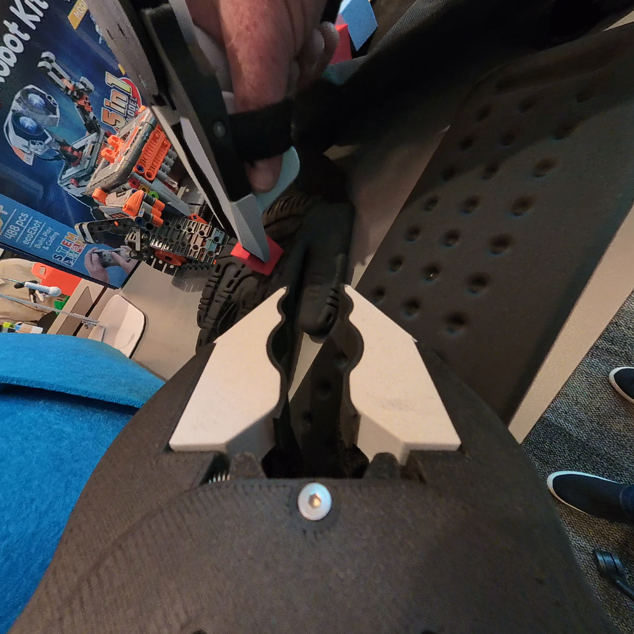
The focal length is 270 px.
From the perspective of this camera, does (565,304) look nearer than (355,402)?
No

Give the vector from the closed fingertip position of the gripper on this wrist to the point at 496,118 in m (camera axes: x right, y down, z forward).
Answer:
(0.105, -0.101, 0.004)

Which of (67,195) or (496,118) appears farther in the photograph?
(67,195)

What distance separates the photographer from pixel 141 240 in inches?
8.86

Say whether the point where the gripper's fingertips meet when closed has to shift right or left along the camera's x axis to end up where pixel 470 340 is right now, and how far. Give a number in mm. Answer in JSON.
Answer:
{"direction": "right", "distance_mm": 69}

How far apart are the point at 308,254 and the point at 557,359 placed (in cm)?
15.3

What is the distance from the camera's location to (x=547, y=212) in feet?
0.40

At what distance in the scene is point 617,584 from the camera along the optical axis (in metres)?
0.68

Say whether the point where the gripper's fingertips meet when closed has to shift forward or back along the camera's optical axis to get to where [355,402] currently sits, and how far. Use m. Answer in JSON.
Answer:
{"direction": "back", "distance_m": 0.079}

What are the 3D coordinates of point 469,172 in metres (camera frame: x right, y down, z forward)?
(0.088, -0.083, 0.153)

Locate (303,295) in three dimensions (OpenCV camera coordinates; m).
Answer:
(-0.010, -0.016, 0.192)

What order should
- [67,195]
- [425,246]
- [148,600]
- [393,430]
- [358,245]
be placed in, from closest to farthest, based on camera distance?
[148,600] < [393,430] < [425,246] < [358,245] < [67,195]

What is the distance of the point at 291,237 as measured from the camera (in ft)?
0.70

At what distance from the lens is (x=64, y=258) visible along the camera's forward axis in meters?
0.38

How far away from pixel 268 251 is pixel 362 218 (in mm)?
78

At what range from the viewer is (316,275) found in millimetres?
190

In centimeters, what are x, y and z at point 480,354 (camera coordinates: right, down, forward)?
(7.1, 1.6, 11.6)

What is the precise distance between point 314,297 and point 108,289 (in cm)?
47.6

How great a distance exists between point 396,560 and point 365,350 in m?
0.06

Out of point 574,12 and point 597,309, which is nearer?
point 597,309

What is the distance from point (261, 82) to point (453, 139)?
12.2 cm

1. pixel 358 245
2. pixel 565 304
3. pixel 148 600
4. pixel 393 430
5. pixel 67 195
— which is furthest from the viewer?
pixel 67 195

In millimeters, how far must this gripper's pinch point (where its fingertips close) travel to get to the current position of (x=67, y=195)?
409

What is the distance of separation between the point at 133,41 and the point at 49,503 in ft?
0.55

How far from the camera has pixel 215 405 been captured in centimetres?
7.2

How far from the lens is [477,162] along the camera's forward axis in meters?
0.15

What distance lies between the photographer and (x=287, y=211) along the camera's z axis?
0.746ft
